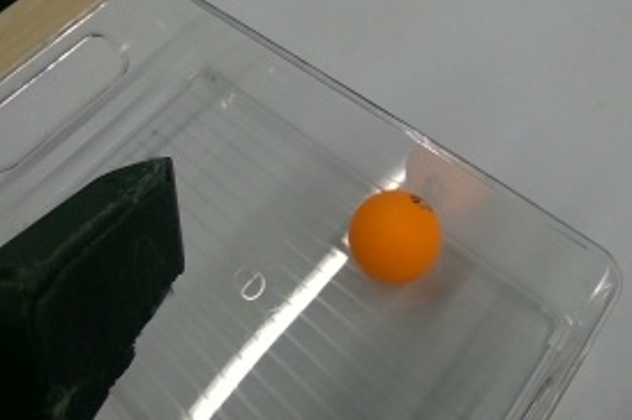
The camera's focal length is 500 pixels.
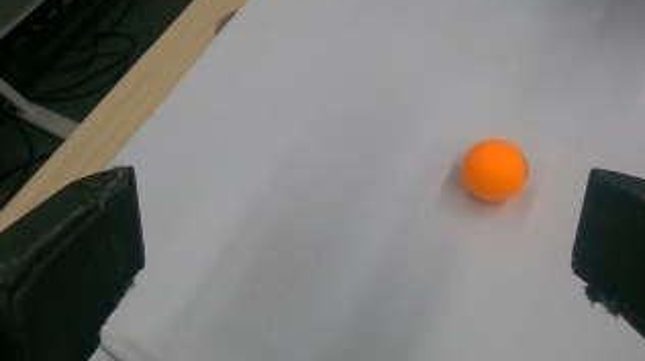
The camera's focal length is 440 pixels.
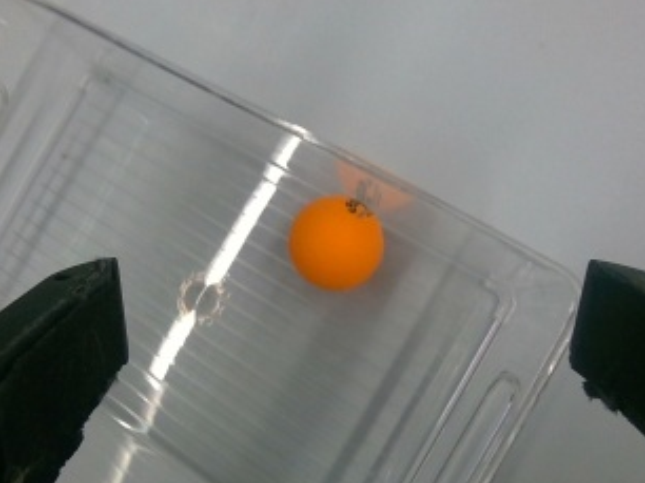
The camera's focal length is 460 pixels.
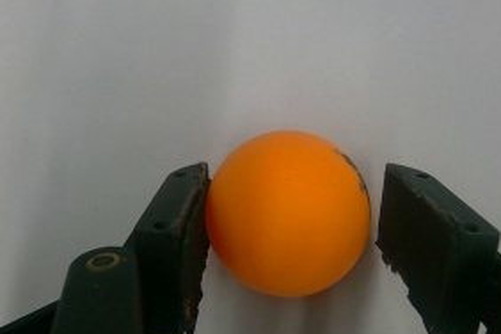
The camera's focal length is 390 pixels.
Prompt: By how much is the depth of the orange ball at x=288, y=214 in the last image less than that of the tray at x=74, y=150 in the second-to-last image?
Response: 18.5 centimetres

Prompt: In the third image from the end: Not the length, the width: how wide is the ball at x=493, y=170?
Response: approximately 4.2 centimetres

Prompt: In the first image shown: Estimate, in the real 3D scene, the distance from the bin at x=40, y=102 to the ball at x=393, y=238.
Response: approximately 19.3 centimetres

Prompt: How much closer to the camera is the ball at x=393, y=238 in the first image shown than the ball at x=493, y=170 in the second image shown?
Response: 7.0 centimetres

